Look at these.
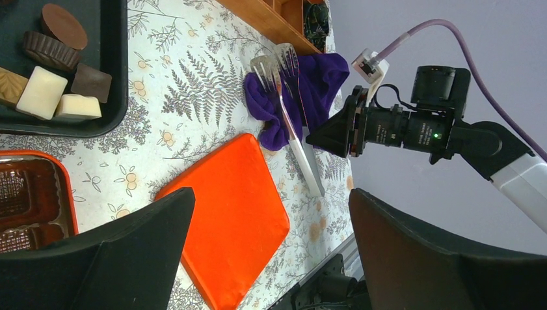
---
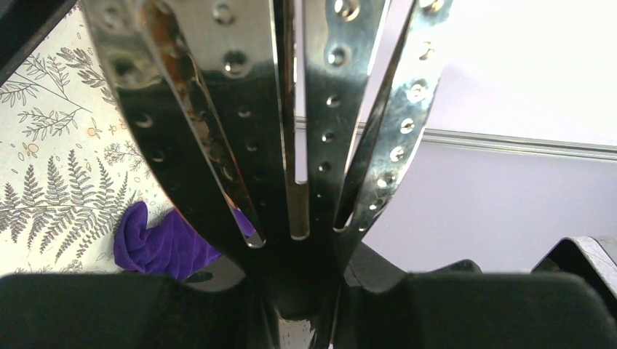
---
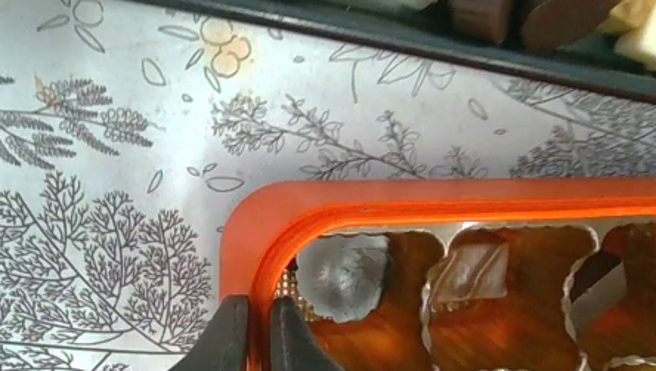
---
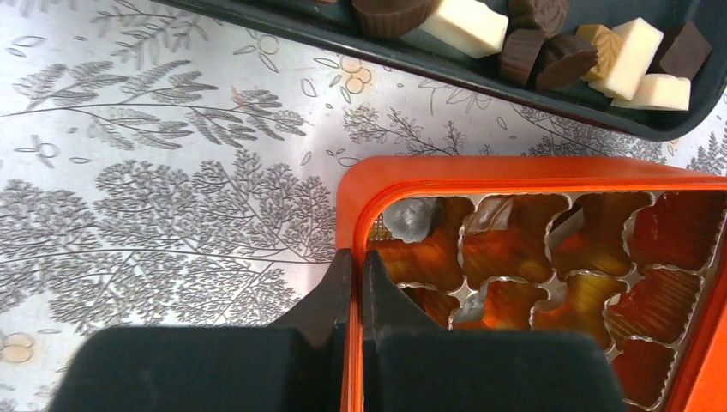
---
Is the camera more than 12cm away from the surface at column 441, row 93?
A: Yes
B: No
A
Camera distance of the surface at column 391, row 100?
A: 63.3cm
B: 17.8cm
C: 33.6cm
B
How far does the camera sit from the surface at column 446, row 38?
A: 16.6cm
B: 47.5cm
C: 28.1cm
A
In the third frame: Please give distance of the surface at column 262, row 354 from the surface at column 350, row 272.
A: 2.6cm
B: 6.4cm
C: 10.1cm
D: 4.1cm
B
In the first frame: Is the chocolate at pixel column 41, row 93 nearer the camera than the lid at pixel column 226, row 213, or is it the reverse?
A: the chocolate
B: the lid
A
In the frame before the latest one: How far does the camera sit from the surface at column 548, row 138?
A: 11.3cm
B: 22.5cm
B
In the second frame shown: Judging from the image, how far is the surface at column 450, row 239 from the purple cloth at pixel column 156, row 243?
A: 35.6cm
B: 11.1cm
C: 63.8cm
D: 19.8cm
C
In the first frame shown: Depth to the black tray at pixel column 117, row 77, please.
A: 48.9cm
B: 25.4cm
B
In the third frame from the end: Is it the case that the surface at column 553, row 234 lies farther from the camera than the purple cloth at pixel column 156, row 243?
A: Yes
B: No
A
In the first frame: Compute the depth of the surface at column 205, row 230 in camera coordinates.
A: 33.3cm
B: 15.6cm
A
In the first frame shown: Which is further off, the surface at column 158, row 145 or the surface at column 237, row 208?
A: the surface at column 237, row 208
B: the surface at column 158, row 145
A
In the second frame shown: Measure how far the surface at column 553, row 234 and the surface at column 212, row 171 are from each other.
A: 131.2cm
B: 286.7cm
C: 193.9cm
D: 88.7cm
D
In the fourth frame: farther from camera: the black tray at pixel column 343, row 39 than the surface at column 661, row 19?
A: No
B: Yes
A
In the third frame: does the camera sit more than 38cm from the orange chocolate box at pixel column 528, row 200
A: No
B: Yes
A
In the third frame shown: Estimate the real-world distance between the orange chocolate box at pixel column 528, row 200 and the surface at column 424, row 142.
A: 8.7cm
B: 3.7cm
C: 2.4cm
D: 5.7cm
D
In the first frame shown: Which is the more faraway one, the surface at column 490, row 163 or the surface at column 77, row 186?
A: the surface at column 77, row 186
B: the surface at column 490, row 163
B
